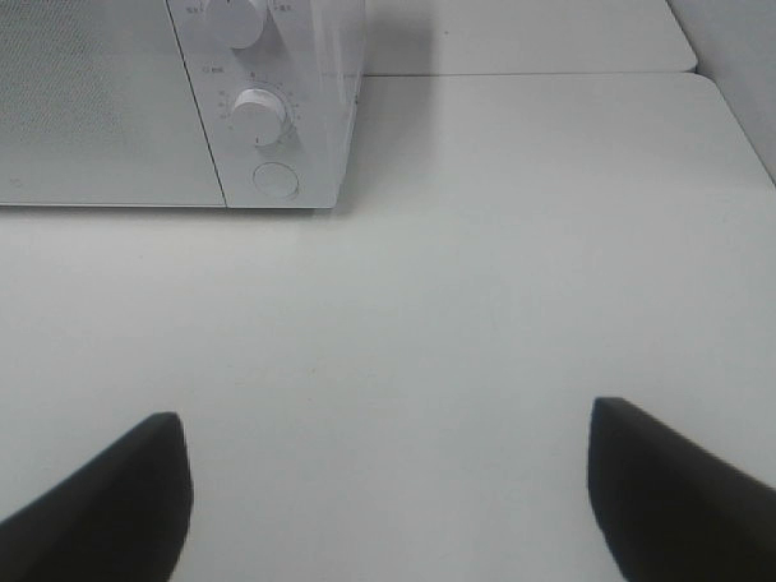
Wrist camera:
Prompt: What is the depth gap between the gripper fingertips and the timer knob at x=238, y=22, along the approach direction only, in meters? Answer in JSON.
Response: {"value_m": 0.339}

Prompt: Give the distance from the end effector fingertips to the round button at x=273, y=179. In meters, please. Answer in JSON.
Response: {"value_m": 0.420}

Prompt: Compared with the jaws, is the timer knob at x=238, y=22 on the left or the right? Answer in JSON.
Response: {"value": "left"}

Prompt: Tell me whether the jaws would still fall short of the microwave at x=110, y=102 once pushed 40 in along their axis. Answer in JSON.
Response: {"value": false}

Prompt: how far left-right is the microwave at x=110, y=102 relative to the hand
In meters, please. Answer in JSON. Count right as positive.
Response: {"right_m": -0.192}

